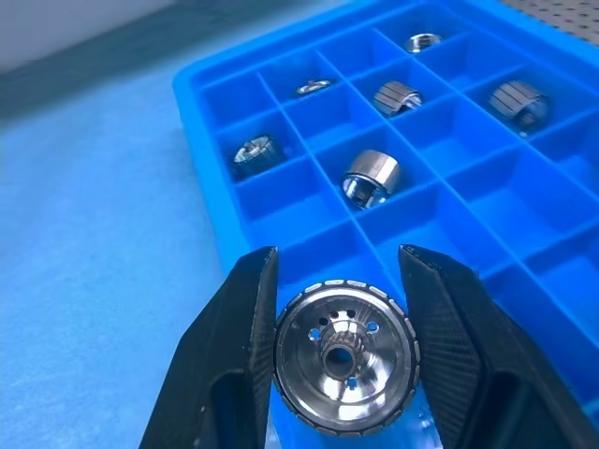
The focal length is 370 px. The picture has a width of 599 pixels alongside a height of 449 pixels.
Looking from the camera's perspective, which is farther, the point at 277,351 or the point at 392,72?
the point at 392,72

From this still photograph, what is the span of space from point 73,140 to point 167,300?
240 mm

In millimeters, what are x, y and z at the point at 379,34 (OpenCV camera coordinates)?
(62, -152, 287)

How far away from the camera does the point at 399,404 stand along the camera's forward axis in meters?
0.09

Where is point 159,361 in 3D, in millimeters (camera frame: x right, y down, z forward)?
(-78, 75, 201)

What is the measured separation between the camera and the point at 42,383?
0.685 feet

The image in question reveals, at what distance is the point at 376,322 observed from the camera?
9.6 cm

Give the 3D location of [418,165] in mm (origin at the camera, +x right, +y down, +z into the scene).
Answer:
(67, -35, 207)

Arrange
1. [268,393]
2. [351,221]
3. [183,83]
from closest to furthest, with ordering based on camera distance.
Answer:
[268,393]
[351,221]
[183,83]

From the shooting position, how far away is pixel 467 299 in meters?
0.07

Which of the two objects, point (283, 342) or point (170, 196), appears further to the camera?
point (170, 196)

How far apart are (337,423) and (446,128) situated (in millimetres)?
211

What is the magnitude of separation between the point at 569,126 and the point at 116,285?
28.9 centimetres

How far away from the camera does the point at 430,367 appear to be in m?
0.09

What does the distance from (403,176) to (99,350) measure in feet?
0.69

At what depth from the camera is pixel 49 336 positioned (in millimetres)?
227

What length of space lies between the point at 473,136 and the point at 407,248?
0.517 feet

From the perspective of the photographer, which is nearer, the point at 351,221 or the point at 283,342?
the point at 283,342

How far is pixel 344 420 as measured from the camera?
0.09 meters

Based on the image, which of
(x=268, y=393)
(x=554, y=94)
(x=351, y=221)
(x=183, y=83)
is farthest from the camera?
(x=183, y=83)

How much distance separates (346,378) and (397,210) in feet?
0.40

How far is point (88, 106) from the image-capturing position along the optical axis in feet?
1.30

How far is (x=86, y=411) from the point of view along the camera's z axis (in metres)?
0.19
